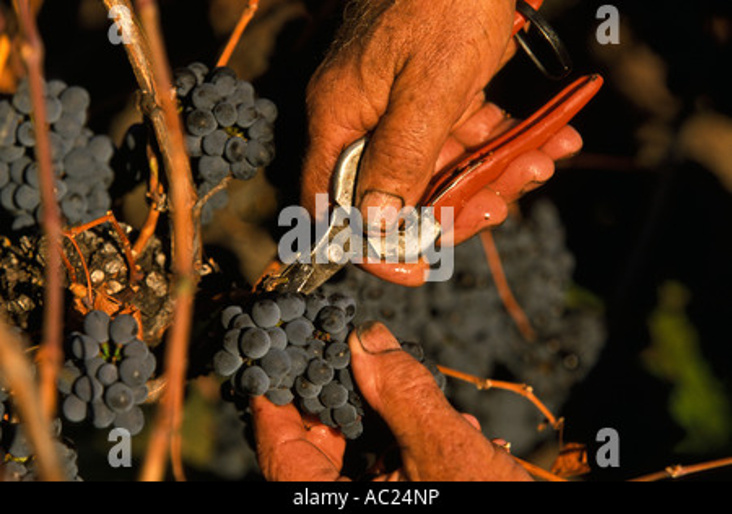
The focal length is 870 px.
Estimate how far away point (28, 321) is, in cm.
30.3
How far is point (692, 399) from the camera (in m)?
0.457
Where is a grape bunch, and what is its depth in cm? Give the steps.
Location: (488, 326)
Edges: (335, 277), (599, 348)
Apparent span = √((599 − 335)² + (348 − 277)²) = 273 px
Physical span ≈ 13.5 cm
Distance from the camera = focal length × physical span / apparent span = 870 × 13.5 / 273 = 43.0 cm
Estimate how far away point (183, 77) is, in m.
0.311
